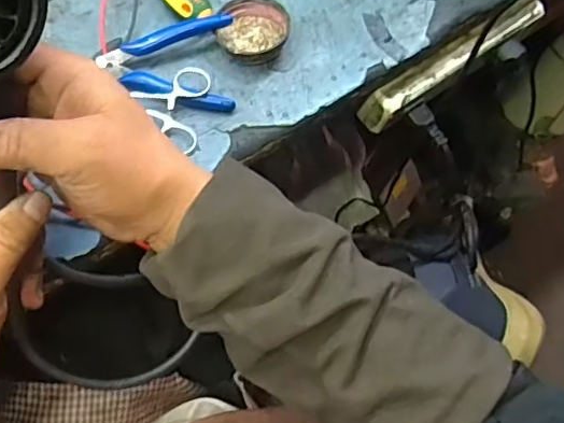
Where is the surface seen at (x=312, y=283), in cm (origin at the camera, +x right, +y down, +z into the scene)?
(1.6, 3.9, 34.5)

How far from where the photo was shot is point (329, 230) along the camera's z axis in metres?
0.364

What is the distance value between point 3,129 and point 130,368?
0.891 feet

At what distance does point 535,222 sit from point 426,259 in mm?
815

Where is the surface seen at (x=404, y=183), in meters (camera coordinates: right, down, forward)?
(0.245, -0.060, 1.268)

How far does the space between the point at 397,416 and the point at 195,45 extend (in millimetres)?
316

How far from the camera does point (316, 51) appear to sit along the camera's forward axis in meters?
0.512

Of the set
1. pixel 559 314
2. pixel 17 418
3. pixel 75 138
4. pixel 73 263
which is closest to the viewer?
pixel 75 138

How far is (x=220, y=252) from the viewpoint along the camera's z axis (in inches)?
13.12

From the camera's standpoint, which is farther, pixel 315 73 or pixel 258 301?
pixel 315 73

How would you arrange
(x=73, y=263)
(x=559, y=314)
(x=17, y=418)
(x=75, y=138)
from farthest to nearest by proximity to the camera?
(x=559, y=314)
(x=17, y=418)
(x=73, y=263)
(x=75, y=138)

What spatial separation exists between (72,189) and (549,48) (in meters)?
1.332

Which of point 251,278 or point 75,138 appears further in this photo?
point 251,278

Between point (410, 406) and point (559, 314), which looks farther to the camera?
point (559, 314)

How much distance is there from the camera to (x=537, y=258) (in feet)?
4.607

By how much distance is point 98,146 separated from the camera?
28.8cm

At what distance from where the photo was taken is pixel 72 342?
1.621 feet

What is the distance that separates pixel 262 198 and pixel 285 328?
0.235ft

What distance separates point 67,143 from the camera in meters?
0.283

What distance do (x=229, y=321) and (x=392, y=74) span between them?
0.928ft

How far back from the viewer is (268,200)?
351 millimetres

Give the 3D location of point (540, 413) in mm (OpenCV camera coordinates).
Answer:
(134, 104, 351)

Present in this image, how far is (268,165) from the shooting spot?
1.011m
